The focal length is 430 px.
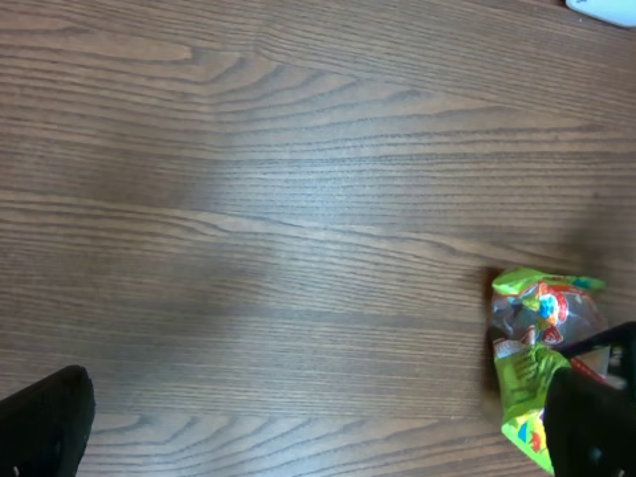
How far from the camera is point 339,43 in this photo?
1.139 ft

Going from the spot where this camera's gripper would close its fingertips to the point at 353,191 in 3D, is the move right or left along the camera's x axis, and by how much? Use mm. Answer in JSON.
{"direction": "right", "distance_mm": 31}

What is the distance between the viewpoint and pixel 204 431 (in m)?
0.344

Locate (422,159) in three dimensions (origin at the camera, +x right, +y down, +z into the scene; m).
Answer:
(0.088, -0.067, 0.367)

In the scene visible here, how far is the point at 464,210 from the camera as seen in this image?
0.378m

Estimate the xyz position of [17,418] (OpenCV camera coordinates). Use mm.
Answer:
(-52, 31, 73)

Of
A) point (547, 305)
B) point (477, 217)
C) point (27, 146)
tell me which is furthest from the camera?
point (477, 217)

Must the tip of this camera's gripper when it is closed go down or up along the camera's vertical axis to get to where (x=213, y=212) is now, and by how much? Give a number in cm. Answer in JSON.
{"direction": "up", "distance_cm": 5.4}

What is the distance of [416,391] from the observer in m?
0.380

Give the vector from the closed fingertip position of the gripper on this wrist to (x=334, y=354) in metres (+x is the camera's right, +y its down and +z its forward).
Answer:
(0.016, 0.063, 0.267)

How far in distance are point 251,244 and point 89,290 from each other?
0.125m

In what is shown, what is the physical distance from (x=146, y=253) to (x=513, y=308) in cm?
30.3

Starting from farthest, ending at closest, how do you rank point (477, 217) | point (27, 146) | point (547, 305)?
point (477, 217) → point (547, 305) → point (27, 146)

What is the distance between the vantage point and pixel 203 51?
32.6 centimetres

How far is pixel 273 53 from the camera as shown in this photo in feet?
1.106

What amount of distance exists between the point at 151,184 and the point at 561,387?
30.4 cm

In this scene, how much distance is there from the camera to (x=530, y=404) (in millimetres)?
340

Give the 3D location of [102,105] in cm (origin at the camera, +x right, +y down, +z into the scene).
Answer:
(-15.9, -9.8, 31.4)

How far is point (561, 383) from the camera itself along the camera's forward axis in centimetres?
8.6

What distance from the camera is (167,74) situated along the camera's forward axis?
0.322 meters

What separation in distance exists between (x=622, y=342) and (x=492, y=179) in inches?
6.31

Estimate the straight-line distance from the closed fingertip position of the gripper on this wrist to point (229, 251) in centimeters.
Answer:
25.4

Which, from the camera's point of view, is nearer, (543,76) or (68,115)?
(68,115)

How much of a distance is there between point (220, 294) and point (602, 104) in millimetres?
387

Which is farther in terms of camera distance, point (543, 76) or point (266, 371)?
point (543, 76)

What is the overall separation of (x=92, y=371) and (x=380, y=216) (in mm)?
258

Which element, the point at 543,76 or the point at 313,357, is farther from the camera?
the point at 543,76
